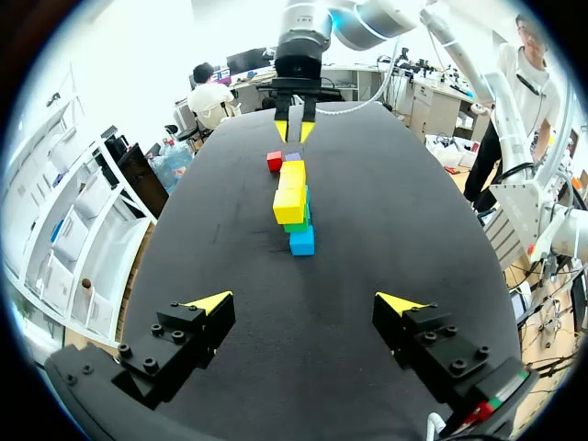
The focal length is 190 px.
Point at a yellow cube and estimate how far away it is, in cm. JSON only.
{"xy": [288, 201], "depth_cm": 21.1}
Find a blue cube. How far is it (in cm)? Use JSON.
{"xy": [300, 241], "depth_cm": 24.8}
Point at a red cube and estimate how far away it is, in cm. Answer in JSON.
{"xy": [277, 156], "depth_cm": 38.5}
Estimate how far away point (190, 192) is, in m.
0.400
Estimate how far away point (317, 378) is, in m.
0.164
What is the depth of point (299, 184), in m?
0.228
